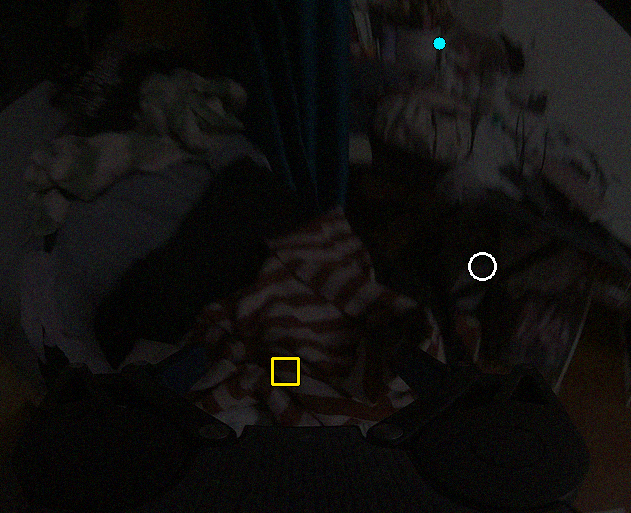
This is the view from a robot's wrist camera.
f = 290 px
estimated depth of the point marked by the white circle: 89.3 centimetres
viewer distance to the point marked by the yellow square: 23.5 centimetres
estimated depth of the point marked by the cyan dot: 51.9 centimetres
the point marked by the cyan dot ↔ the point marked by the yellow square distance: 82.0 centimetres
